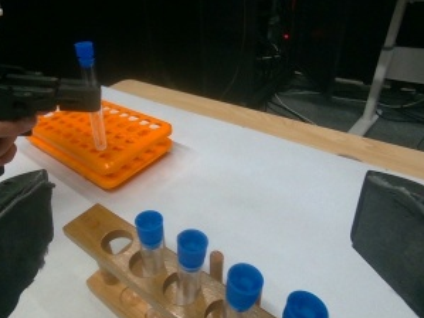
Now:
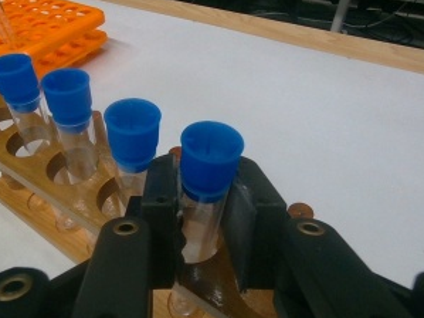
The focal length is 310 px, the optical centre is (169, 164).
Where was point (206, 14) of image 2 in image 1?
[252, 118]
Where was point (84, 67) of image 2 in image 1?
[154, 170]
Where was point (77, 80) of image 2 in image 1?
[198, 238]
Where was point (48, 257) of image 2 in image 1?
out of view
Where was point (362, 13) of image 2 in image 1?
[396, 93]
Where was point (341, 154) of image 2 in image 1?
hidden
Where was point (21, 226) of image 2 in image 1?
[112, 317]
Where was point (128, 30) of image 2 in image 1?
[187, 134]
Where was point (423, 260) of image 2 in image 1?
out of view
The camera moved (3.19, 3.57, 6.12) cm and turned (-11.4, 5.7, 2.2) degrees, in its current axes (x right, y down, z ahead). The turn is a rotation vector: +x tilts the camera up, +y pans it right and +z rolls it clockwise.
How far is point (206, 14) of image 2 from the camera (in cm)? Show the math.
Same point in image 1: (252, 118)
Lens distortion: small
Without the rotation = (252, 118) rotated by (11.4, -5.7, -2.2) degrees = (220, 51)
Disparity in y = 51 − 14 = 37 px
Pixels from centre = 51 − 164 = -113 px
Depth = (focal length × move down − pixels from centre × move ahead) / disparity = (310 × 3.57 − (-113) × 6.12) / 37 = (1106.7 − (-691.56)) / 37 = 1798.26 / 37 = 48.6 cm
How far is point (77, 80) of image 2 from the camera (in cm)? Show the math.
Same point in image 1: (198, 238)
Lens distortion: small
Without the rotation = (198, 238) rotated by (11.4, -5.7, -2.2) degrees = (168, 174)
Disparity in y = 174 − 80 = 94 px
Pixels from centre = 174 − 164 = 10 px
Depth = (focal length × move down − pixels from centre × move ahead) / disparity = (310 × 3.57 − 10 × 6.12) / 94 = (1106.7 − 61.2) / 94 = 1045.5 / 94 = 11.1 cm
